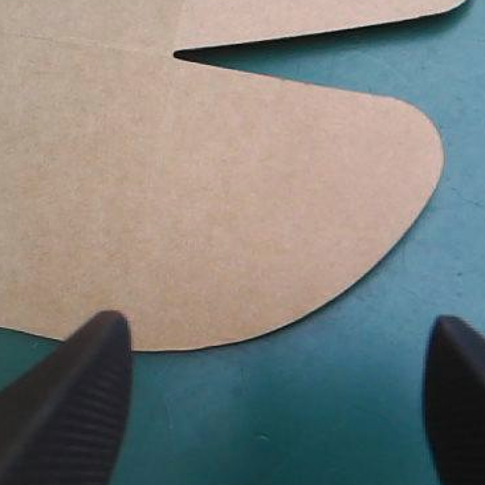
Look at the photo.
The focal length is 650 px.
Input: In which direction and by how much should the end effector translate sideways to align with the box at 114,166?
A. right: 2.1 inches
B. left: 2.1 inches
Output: B
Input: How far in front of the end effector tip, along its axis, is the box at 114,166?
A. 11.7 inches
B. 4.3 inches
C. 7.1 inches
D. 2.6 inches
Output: B
